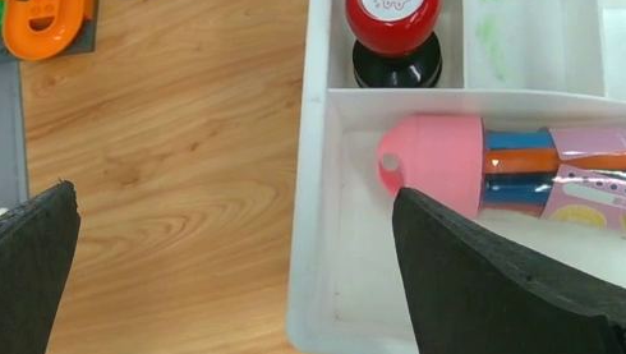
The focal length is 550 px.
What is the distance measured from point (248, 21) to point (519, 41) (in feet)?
1.011

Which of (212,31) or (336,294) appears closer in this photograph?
(336,294)

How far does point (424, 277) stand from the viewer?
13.1 centimetres

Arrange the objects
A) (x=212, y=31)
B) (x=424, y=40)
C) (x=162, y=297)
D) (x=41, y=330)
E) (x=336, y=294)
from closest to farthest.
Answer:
(x=41, y=330)
(x=424, y=40)
(x=336, y=294)
(x=162, y=297)
(x=212, y=31)

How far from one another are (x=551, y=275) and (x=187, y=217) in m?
0.425

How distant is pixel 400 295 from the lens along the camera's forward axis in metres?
0.259

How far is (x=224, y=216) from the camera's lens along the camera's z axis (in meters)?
0.488

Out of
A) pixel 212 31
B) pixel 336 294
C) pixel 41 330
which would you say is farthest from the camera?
pixel 212 31

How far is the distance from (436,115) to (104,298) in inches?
14.65

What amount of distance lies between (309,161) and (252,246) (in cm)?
27.1

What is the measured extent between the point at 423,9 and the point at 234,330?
1.112ft

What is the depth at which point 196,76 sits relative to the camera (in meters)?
0.520

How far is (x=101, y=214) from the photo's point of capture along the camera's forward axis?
1.655ft

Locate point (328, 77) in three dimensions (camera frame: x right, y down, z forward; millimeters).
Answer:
(6, -41, 229)

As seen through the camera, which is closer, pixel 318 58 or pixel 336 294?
pixel 318 58

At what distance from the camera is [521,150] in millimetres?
224

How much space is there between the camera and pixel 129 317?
48.1 cm

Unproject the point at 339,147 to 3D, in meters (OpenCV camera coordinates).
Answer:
(0.011, -0.014, 0.262)

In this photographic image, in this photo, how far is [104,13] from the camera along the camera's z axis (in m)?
0.550

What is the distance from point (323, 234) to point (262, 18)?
13.62 inches

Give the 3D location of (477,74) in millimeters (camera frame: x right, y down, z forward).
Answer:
(78, -50, 276)

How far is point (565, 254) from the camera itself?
25.2 centimetres

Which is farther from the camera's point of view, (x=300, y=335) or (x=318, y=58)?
(x=318, y=58)
